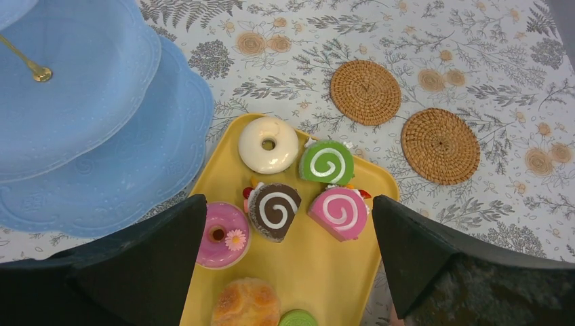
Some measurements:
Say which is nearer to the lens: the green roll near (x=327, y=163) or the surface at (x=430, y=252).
The surface at (x=430, y=252), it seems.

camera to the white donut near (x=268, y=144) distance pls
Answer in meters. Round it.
0.36 m or so.

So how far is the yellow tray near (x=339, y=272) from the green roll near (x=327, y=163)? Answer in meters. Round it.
About 0.12 m apart.

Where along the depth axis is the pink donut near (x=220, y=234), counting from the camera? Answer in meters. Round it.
Roughly 0.30 m from the viewpoint.

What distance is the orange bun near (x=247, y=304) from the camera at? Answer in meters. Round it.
It's 0.27 m away.

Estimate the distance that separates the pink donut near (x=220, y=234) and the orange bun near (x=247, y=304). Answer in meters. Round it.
The distance is about 0.07 m.

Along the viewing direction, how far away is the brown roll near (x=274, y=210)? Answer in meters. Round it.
I'd estimate 0.30 m.

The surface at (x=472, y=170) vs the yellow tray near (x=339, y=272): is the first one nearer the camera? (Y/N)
N

